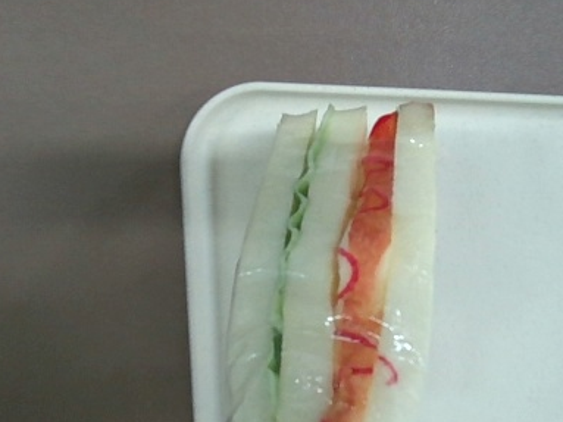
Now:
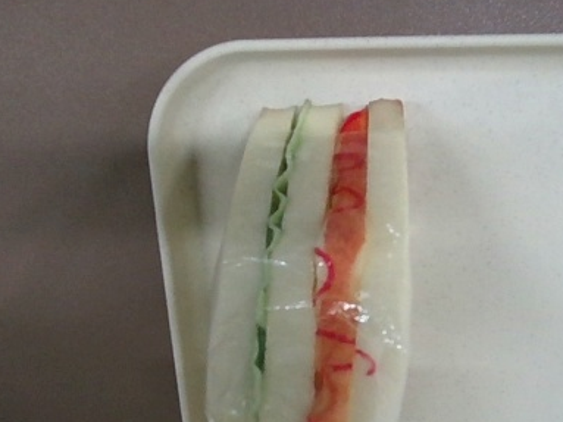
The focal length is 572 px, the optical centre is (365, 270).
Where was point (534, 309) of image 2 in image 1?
[471, 294]
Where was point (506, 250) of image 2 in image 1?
[452, 248]
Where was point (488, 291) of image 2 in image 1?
[437, 279]
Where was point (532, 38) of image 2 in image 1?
[476, 92]
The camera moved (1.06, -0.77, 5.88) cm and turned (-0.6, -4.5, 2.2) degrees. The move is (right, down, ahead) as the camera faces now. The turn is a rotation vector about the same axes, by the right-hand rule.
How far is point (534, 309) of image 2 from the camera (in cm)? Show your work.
Match in image 1: (471, 294)
Lens distortion: small
Corrected for the turn = (471, 294) rotated by (0.6, 4.5, -2.2) degrees = (519, 283)
Shift in y = 283 - 309 = -26 px
Pixels from centre = 283 - 270 = 13 px
Depth = (focal length * move down - pixels from centre * move ahead) / shift = (572 * (-0.77) - 13 * 5.88) / (-26) = (-440.44 - 76.44) / (-26) = -516.88 / (-26) = 19.9 cm
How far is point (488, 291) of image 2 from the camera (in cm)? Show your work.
Match in image 1: (437, 279)
Lens distortion: small
Corrected for the turn = (437, 279) rotated by (0.6, 4.5, -2.2) degrees = (483, 269)
Shift in y = 269 - 291 = -22 px
Pixels from centre = 269 - 270 = -1 px
Depth = (focal length * move down - pixels from centre * move ahead) / shift = (572 * (-0.77) - (-1) * 5.88) / (-22) = (-440.44 - (-5.88)) / (-22) = -434.56 / (-22) = 19.8 cm
